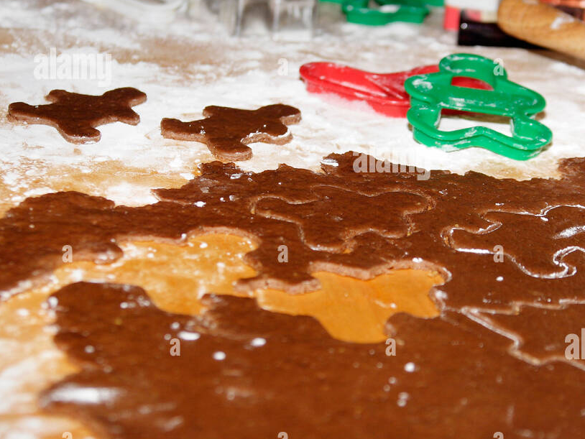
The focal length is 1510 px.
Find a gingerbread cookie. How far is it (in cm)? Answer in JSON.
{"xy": [233, 128], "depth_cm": 67.9}
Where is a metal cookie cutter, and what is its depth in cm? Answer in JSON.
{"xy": [254, 2], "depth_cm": 78.0}
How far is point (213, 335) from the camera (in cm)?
55.8
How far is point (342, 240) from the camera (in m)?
0.609
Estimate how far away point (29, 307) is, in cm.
56.2
